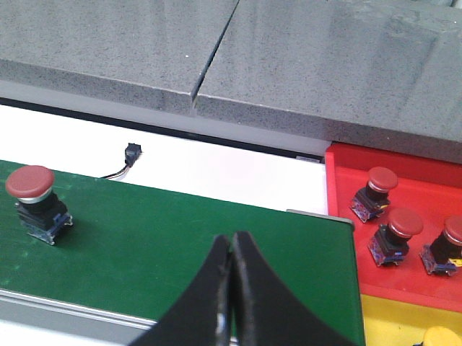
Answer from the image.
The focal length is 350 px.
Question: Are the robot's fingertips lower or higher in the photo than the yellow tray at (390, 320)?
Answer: higher

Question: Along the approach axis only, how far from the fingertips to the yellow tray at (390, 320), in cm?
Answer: 21.4

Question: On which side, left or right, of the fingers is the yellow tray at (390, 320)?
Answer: right

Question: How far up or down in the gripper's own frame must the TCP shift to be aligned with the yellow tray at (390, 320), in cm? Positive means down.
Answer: 22.9

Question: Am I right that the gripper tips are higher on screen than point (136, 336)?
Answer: yes

